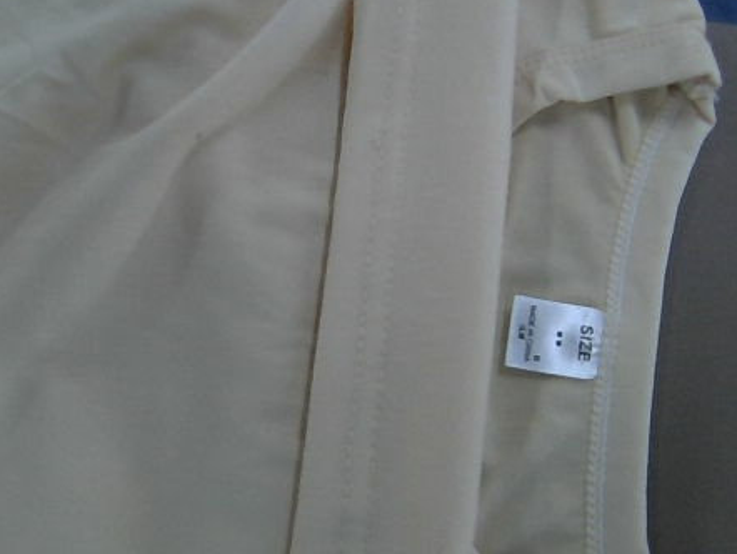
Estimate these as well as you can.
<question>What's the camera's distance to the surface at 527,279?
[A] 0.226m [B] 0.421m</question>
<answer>A</answer>
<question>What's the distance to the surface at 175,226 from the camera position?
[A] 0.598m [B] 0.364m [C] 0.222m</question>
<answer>C</answer>
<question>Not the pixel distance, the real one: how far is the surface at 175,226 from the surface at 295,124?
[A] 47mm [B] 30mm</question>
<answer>A</answer>
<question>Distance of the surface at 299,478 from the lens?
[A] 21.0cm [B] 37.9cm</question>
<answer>A</answer>
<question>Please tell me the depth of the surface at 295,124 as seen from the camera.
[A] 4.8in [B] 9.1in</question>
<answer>B</answer>
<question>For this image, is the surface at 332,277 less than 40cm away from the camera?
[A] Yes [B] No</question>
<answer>A</answer>
